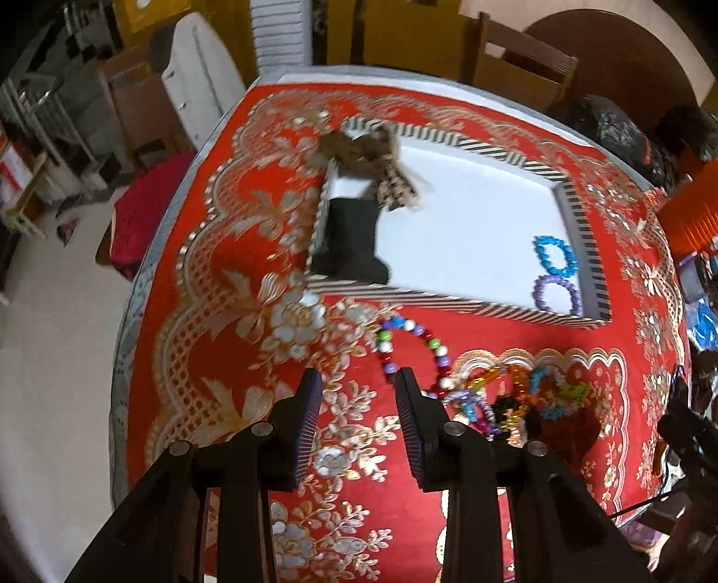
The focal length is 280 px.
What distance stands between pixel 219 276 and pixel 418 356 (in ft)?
0.657

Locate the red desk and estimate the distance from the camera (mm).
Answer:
(222, 363), 218 mm

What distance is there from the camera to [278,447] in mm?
71

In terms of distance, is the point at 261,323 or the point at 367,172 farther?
the point at 367,172

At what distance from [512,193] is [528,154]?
0.467 ft

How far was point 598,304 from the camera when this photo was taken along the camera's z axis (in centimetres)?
24.2

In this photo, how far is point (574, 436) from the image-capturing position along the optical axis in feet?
0.663

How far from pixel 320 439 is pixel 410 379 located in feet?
0.444

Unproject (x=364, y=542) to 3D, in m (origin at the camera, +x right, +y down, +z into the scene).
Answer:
(0.004, 0.209, 0.165)

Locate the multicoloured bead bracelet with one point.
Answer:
(412,347)

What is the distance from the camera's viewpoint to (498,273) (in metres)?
0.269

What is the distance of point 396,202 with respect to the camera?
0.884 feet

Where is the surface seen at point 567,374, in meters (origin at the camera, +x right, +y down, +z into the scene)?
(0.226, 0.087, 0.232)

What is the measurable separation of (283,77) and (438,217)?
43.7 cm

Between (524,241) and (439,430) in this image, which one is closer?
(439,430)

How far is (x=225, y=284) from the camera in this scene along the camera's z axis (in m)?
0.247

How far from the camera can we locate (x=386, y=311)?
0.811ft

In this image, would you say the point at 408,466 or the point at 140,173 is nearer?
the point at 408,466

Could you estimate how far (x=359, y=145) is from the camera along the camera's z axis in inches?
10.89
